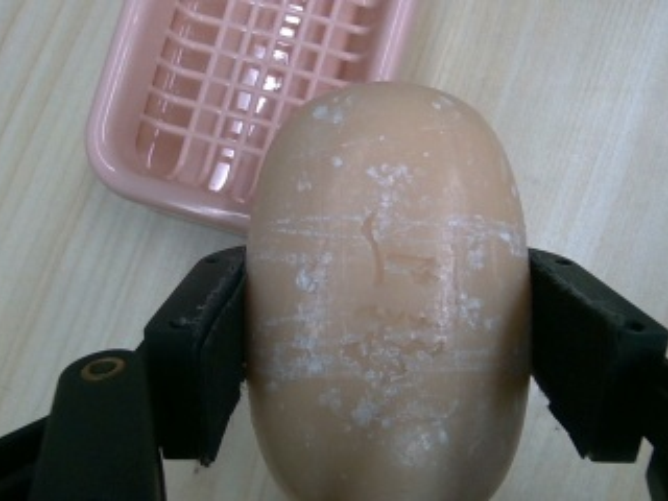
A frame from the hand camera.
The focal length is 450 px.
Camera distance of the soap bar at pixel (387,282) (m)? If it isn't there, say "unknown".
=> 0.074 meters.
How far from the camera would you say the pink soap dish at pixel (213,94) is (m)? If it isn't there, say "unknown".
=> 0.155 meters.
